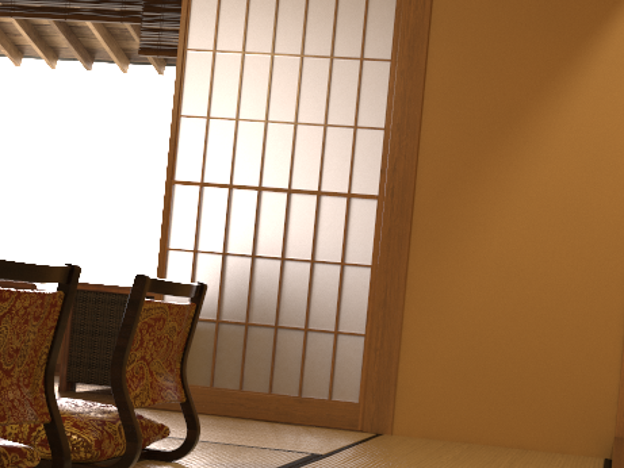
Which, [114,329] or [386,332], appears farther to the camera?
[114,329]

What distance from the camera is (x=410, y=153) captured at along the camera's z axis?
5.08m

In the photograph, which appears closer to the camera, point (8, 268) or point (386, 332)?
point (8, 268)

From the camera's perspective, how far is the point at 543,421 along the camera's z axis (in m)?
4.85

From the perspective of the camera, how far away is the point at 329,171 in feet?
32.6

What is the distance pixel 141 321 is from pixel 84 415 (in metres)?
0.32

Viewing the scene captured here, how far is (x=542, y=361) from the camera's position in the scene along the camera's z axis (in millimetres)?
4877

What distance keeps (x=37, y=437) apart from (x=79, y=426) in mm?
109

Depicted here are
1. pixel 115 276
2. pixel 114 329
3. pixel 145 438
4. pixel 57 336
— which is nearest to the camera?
pixel 57 336

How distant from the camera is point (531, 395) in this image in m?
4.88

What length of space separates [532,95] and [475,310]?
0.93 m

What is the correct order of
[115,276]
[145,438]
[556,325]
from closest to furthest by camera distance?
[145,438], [556,325], [115,276]

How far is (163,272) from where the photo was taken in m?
5.35

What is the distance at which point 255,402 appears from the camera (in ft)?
17.0

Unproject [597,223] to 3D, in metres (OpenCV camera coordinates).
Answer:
(1.17, -0.04, 4.87)

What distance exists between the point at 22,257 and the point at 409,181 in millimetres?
9762

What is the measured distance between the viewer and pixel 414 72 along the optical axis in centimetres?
511

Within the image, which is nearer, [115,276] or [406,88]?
[406,88]

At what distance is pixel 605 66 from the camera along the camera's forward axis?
4916mm

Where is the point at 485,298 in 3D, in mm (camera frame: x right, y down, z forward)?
(722, 267, 4957)

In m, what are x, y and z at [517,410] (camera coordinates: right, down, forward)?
(0.85, 0.73, 4.88)

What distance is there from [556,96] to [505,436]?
1424 millimetres

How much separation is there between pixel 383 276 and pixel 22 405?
2.63m
